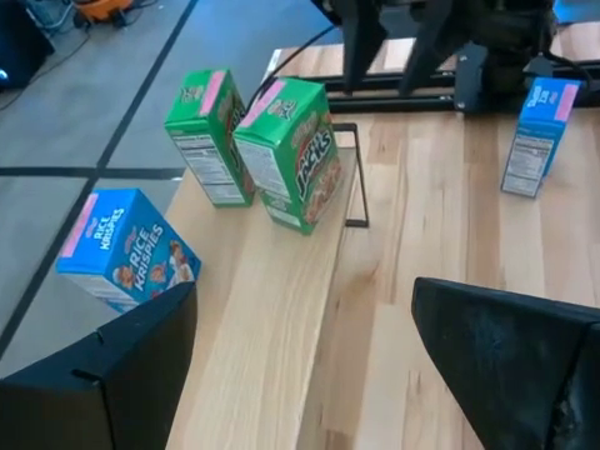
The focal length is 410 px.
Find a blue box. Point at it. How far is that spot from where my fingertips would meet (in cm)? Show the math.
Where the fingertips would meet: at (304, 299), depth ~ 11.0 cm
Blue box: at (546, 108), depth ~ 41.8 cm
Ahead = object depth - fingertip depth = 41.8 - 11.0 = 30.8 cm
Right of the fingertips ~ 28.2 cm
Down from the fingertips ~ -14.5 cm
Distance = sqrt(ahead**2 + right**2 + down**2) = sqrt(30.8**2 + 28.2**2 + (-14.5)**2) = 44.2 cm
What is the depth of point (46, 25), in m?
3.115
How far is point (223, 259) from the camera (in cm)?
39.8
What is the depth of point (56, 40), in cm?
321.5
